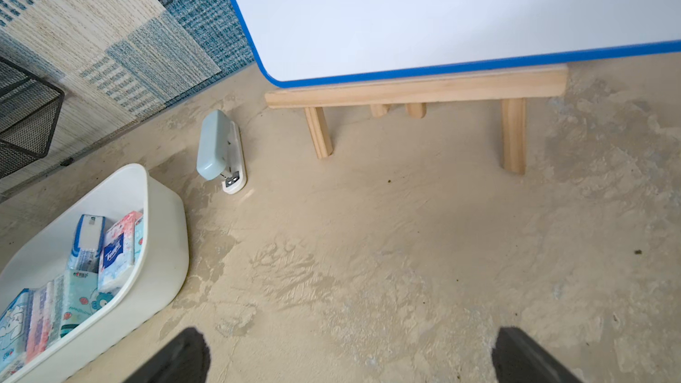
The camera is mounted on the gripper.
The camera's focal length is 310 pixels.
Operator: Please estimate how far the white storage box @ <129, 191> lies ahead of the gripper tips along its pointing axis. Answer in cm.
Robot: 26.3 centimeters
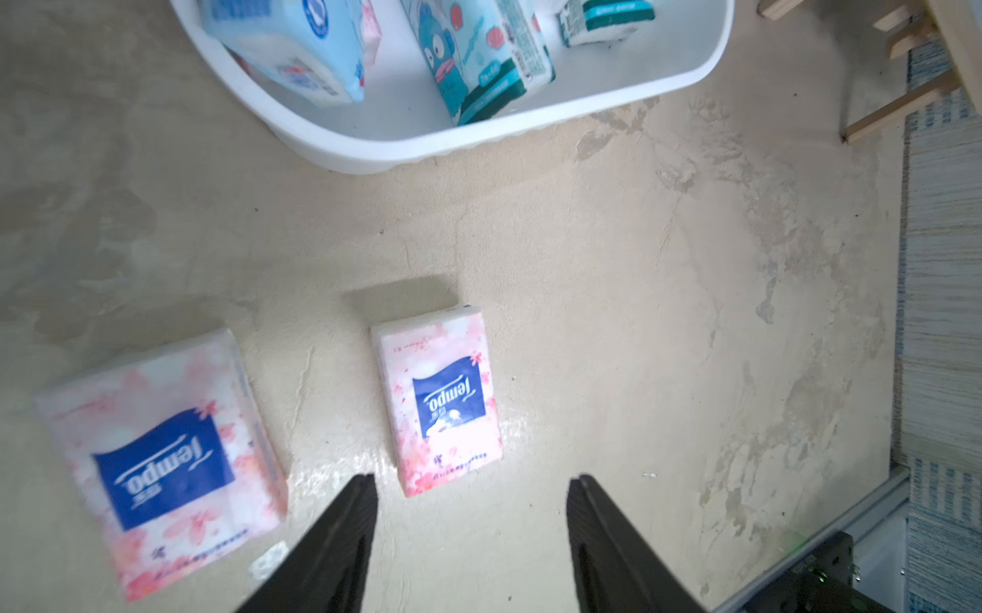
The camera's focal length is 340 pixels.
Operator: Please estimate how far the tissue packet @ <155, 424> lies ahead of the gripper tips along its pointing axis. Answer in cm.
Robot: 2.0 centimeters
